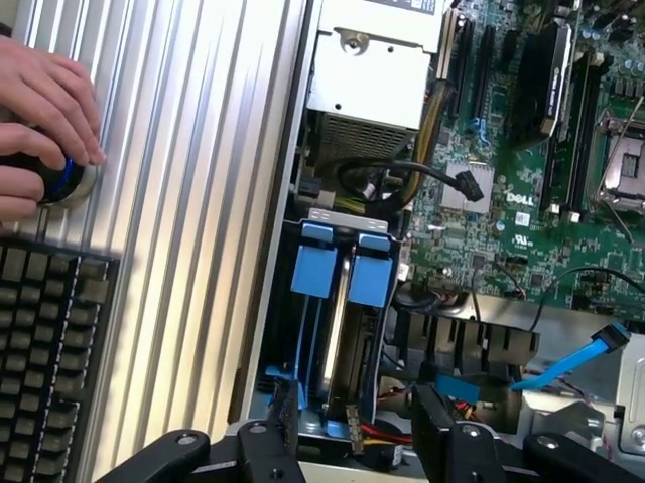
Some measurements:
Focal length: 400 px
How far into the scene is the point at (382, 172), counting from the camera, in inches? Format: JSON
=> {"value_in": 14.4}
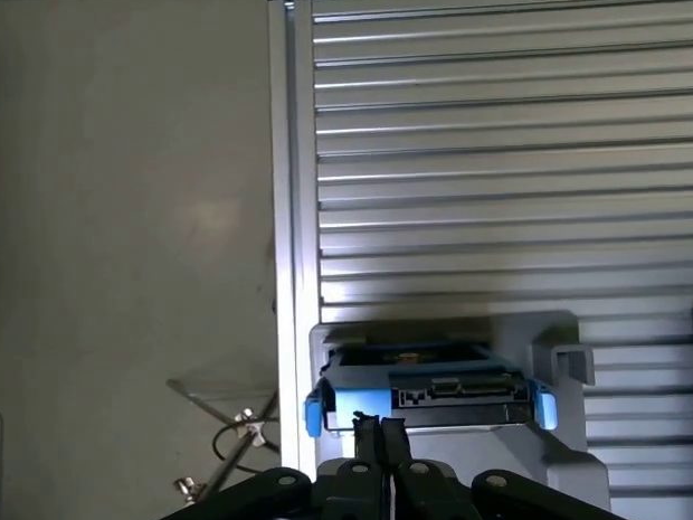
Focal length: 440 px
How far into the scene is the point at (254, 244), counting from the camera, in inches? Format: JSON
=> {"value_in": 48.3}
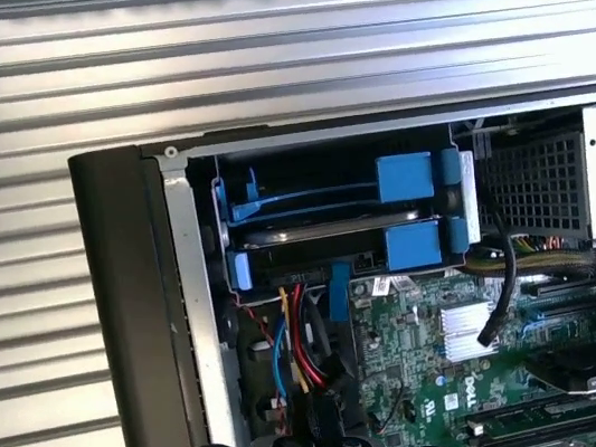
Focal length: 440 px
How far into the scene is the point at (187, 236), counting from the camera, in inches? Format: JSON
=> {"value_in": 7.1}
